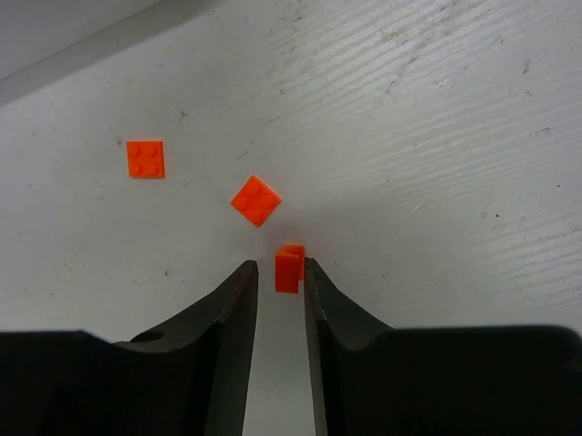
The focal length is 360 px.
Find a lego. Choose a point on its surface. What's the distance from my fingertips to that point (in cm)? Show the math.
Where the fingertips would meet: pixel (280, 267), depth ≈ 14.9 cm
Lego: pixel (255, 200), depth ≈ 15.4 cm
Forward = object depth - fingertip depth = 15.4 - 14.9 = 0.5 cm
Right of the fingertips ≈ -1.1 cm
Down from the fingertips ≈ -2.8 cm
Total distance = √(forward² + right² + down²) = √(0.5² + (-1.1)² + (-2.8)²) = 3.0 cm
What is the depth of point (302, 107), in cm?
14.4
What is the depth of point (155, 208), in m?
0.164
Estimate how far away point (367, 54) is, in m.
0.136
